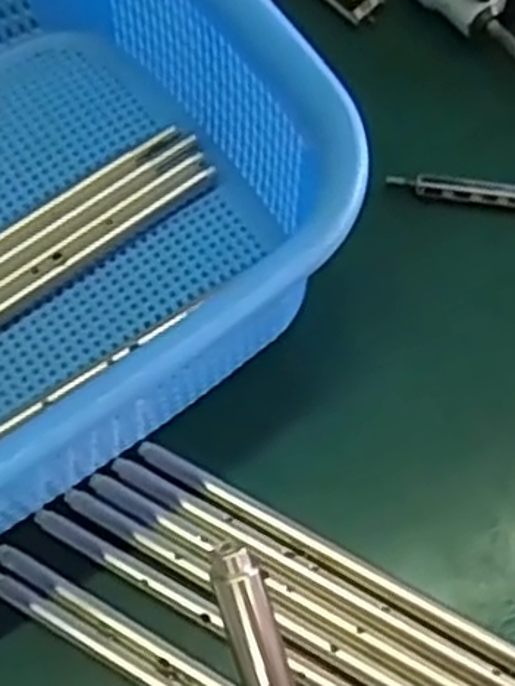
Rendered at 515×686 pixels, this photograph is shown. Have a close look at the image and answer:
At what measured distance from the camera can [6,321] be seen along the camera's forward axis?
0.340 meters

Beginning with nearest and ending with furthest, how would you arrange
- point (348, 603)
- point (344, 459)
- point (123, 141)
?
point (348, 603)
point (344, 459)
point (123, 141)

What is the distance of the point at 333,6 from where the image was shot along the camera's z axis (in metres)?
0.396

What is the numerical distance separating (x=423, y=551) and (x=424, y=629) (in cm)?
2.7

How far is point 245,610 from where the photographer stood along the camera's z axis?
0.148 meters

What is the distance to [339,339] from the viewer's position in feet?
1.143

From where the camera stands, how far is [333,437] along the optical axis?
1.083 ft

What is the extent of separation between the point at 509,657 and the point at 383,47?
0.768ft

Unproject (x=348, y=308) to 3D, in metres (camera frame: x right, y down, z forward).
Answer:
(0.033, -0.012, 0.352)

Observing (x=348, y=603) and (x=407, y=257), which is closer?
(x=348, y=603)

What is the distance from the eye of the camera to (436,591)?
0.292m

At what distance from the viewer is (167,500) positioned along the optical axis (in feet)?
1.013

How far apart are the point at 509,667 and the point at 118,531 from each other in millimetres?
124

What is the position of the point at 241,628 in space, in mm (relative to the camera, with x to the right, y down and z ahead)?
(-2, 43, 148)

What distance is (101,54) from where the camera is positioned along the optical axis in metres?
0.392

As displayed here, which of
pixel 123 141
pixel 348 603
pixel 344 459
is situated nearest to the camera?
pixel 348 603

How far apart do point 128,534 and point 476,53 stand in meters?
0.222

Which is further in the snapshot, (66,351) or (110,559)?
(66,351)

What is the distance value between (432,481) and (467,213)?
99 mm

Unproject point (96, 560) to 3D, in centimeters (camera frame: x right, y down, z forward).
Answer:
(-4.9, 6.7, 30.1)

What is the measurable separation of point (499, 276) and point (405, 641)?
0.136 meters

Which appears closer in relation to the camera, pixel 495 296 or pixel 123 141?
pixel 495 296

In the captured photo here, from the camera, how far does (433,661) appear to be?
277mm
